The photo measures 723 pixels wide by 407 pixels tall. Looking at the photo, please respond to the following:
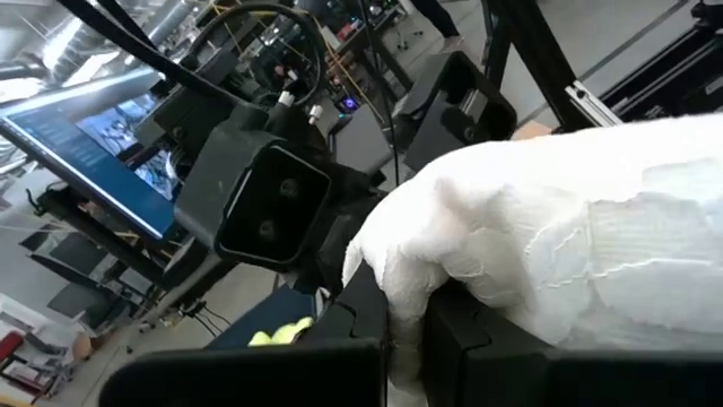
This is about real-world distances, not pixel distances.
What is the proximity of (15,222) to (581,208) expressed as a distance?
6.02 metres

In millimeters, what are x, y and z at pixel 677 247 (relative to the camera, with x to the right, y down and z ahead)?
(55, 7, 64)

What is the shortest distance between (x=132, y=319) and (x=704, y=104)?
6.08m

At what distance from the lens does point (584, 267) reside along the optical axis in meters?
0.07

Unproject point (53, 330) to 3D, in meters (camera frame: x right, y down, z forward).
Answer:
(-4.190, 1.662, 4.882)

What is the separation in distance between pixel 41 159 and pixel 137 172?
202mm

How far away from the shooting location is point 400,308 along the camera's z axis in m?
0.08

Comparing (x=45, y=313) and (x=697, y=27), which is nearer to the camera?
(x=697, y=27)

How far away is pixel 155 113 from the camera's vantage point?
0.575 ft

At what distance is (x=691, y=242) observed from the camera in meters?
0.06

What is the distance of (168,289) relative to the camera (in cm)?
104.8

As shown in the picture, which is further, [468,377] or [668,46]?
[668,46]

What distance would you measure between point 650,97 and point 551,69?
15.8 centimetres

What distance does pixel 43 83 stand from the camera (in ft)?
12.45

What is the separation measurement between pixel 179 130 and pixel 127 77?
122.0cm

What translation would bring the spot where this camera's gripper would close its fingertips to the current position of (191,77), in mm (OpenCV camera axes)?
(-95, -83, 69)

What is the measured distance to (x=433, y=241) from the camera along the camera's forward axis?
7.6cm

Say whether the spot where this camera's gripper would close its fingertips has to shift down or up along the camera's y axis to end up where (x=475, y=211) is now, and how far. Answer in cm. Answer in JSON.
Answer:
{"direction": "up", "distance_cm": 1.8}

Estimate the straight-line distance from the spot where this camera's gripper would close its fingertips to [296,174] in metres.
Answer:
0.07

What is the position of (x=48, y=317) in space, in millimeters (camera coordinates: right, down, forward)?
(-4229, 1466, 4839)

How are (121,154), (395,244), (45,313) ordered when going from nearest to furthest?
(395,244)
(121,154)
(45,313)

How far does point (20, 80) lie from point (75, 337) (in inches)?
133.93

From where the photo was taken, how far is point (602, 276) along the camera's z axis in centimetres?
6.8

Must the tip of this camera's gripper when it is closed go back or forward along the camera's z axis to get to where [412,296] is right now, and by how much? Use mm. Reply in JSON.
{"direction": "back", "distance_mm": 31}

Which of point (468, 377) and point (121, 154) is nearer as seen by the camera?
point (468, 377)

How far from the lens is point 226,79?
194mm

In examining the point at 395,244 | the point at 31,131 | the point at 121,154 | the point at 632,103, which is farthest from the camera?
the point at 121,154
